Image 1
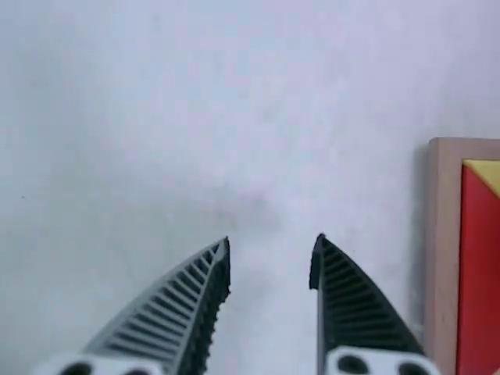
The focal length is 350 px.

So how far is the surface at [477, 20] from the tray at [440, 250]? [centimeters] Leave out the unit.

9.9

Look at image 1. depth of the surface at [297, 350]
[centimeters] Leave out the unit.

15.2

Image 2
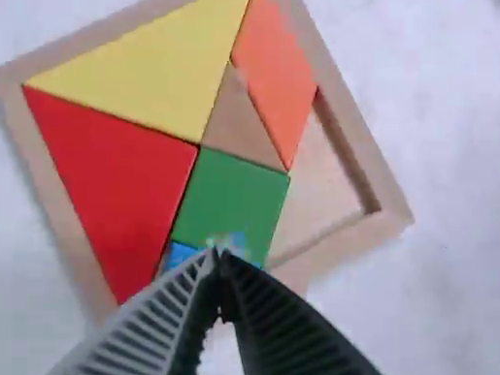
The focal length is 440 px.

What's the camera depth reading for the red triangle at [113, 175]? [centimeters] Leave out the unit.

15.2

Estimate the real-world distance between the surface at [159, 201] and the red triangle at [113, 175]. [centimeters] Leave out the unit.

1.8

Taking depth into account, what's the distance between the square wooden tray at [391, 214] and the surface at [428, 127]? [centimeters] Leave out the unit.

3.7

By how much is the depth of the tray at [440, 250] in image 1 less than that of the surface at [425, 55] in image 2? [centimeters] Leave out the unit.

2.9

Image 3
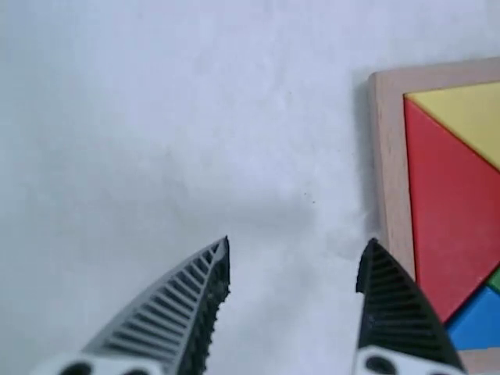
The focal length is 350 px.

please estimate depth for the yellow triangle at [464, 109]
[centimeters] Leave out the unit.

12.8

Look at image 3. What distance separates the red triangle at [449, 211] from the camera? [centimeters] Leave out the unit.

13.1

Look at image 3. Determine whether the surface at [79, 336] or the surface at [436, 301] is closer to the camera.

surface at [436, 301]

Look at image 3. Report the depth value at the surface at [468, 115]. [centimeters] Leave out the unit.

12.8

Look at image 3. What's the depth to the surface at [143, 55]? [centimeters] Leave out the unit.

13.9

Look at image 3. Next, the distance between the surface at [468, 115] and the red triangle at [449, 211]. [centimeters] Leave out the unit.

3.5

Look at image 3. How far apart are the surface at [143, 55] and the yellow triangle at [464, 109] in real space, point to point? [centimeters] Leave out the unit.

12.1

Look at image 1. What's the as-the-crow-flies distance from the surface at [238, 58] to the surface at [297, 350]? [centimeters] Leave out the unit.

12.8

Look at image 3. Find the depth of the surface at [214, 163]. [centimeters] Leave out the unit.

14.3

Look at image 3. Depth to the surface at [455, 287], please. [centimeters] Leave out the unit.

13.4

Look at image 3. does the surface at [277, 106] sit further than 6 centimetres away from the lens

yes

